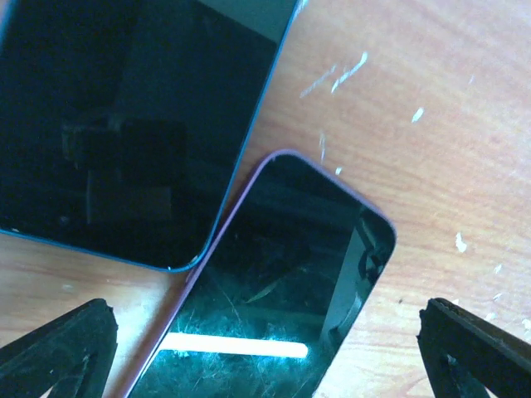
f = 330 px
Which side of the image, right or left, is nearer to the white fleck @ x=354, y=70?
right
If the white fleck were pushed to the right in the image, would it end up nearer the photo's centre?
no
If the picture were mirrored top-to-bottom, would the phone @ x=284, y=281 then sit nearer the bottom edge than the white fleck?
no
